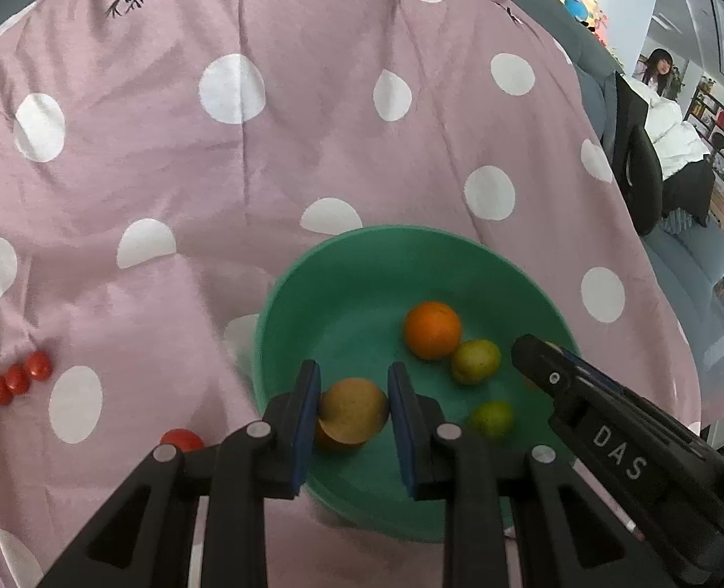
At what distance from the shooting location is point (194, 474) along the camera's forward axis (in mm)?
61

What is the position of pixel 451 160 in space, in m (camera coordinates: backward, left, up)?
(-0.349, -0.109, 0.163)

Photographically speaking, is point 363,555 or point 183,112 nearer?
point 363,555

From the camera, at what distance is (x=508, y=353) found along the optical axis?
0.232 m

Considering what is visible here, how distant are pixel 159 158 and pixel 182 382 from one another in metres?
0.201

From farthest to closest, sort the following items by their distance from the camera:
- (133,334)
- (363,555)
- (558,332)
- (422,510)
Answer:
(133,334)
(558,332)
(422,510)
(363,555)

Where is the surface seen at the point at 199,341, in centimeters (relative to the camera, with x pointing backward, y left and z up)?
(-20.1, 11.6, -3.4)

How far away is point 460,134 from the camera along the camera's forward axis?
0.339m

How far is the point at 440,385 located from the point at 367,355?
0.062 m

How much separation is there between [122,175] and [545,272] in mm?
457

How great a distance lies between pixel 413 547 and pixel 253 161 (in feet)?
1.116

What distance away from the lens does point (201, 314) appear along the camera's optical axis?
20.5cm

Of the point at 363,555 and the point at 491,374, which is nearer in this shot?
the point at 363,555

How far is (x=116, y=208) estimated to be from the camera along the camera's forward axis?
229mm

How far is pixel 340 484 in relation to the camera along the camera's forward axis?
165 mm

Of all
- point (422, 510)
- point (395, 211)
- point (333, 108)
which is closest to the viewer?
point (422, 510)

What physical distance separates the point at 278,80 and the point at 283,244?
0.538ft

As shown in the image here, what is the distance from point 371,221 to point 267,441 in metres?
0.303

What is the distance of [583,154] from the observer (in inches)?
12.47

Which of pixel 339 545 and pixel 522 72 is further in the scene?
pixel 522 72

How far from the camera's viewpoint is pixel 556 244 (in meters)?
0.325

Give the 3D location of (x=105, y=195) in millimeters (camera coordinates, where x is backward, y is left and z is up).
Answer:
(-214, 243, 93)

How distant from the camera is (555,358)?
11.5cm
